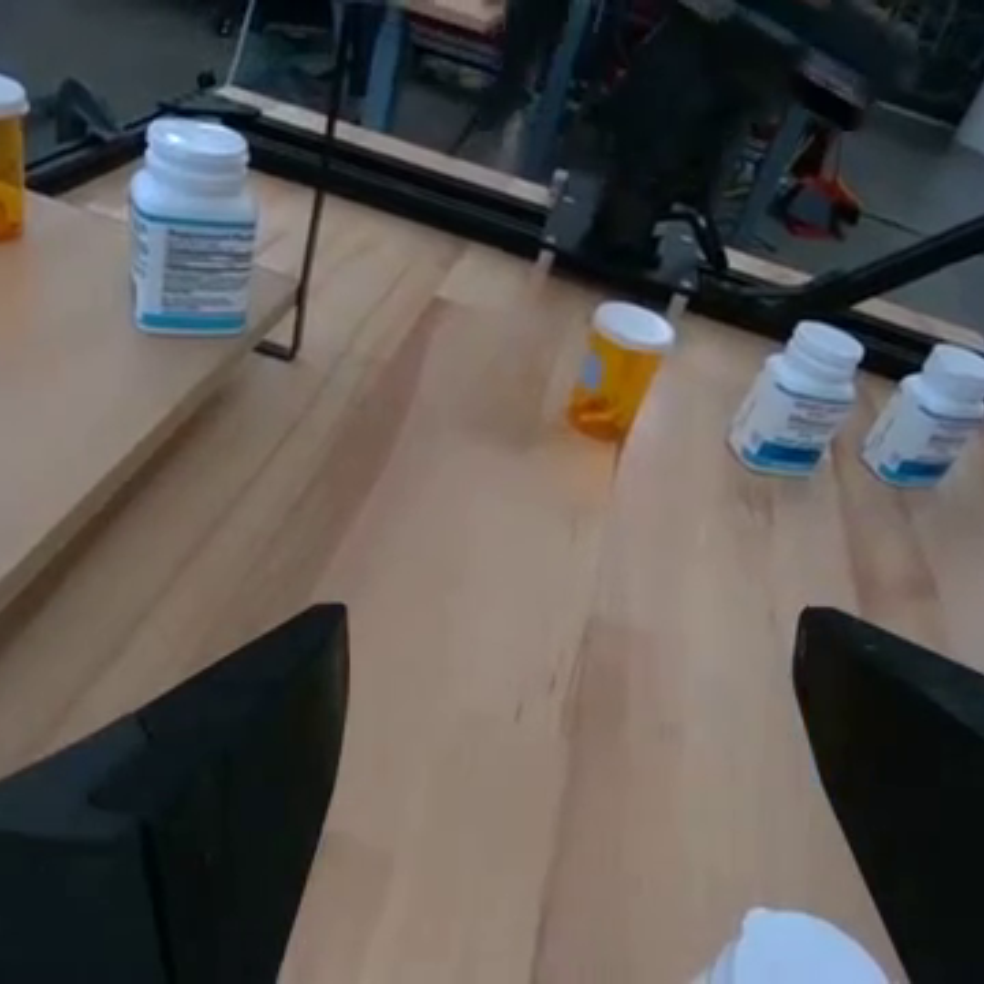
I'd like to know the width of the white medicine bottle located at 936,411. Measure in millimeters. 51 millimeters
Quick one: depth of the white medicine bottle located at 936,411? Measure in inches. 20.7 inches
